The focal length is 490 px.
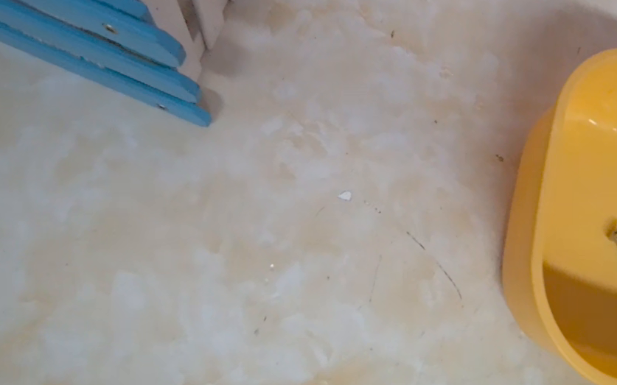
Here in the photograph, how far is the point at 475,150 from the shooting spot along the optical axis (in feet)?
0.971

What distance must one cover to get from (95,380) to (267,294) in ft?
0.297

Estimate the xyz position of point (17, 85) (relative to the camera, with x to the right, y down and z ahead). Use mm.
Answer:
(-155, -55, 290)

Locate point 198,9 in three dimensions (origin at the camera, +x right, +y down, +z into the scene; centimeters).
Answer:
(-5.4, -8.7, 25.6)

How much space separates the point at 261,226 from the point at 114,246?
7.6cm

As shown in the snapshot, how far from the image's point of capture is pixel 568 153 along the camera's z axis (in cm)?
29.3

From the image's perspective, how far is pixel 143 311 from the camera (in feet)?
0.896

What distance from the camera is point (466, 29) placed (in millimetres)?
310

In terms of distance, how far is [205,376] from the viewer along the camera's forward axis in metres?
0.269

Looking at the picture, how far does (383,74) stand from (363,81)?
0.014m

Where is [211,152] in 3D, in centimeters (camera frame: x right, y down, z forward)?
(-5.2, -2.2, 28.8)

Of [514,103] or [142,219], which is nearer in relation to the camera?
[142,219]

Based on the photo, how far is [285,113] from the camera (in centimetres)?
29.5

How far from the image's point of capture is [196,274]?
0.277 metres

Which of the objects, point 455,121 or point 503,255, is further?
point 455,121

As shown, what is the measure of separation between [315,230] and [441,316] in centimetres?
8.5

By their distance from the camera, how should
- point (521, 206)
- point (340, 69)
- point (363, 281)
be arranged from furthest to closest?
point (340, 69) > point (363, 281) > point (521, 206)

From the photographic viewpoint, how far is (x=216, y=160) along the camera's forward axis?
288 mm

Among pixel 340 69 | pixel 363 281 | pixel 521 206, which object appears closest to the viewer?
pixel 521 206

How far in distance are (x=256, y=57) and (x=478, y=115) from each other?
0.141 metres

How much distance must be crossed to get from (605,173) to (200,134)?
248 millimetres

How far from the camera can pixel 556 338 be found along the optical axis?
21.3cm
